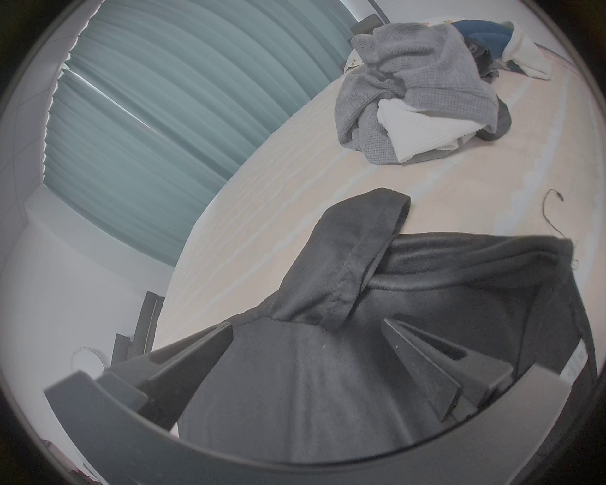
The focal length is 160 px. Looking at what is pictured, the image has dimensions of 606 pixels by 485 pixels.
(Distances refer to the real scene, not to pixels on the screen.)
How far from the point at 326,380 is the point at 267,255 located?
0.571 ft

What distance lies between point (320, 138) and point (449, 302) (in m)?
0.37

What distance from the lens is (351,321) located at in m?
0.11

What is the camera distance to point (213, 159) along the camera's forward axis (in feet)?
3.92

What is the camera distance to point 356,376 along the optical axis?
91 mm

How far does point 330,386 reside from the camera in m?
0.10

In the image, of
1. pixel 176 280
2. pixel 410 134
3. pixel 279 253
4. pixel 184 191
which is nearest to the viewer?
pixel 410 134

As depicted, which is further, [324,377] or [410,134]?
[410,134]

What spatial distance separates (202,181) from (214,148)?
0.34 meters

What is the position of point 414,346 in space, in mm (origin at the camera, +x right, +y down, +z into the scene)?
(51, 47, 57)

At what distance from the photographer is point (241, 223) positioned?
14.89 inches

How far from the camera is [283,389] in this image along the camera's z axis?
0.12 metres

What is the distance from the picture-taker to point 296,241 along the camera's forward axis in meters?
0.21

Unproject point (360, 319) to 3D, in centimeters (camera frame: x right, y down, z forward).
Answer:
(4.2, 5.5, 10.8)

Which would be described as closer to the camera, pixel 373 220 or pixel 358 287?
pixel 358 287

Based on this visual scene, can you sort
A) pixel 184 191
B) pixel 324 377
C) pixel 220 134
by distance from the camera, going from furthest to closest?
pixel 184 191 → pixel 220 134 → pixel 324 377

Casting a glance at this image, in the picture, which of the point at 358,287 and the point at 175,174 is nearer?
the point at 358,287

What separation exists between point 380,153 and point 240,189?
0.54 meters

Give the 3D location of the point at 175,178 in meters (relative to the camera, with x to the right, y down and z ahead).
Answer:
(-1.170, -0.591, 1.215)

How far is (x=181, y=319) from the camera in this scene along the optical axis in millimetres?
393

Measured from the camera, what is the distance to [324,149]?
285 mm

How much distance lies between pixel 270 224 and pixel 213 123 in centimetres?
129.2

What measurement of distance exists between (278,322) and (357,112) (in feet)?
0.91
